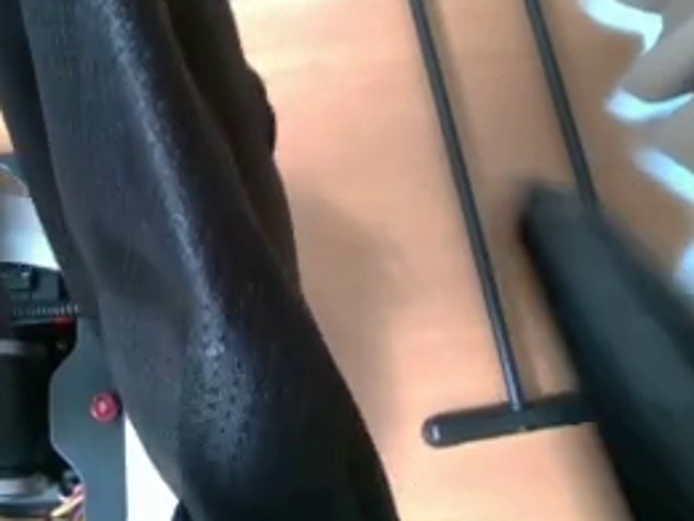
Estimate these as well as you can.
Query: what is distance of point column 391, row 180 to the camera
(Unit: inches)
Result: 48.1 in.
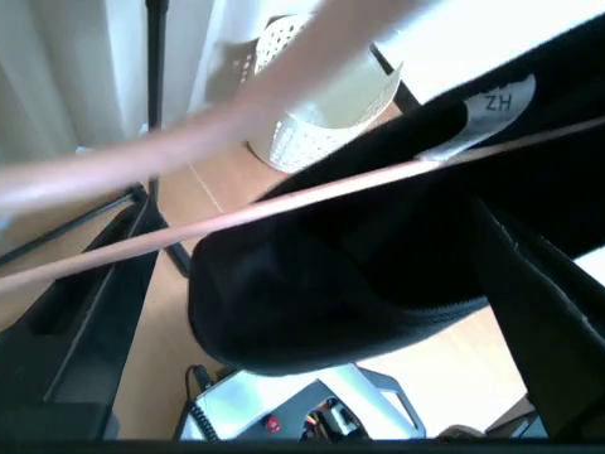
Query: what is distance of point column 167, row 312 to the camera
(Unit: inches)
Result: 41.8 in.
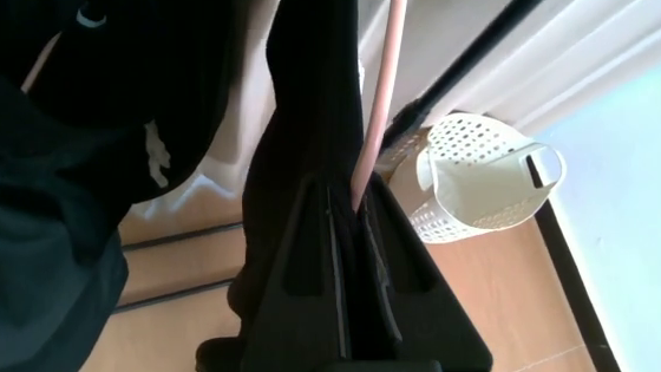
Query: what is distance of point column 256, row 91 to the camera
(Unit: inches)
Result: 25.9 in.
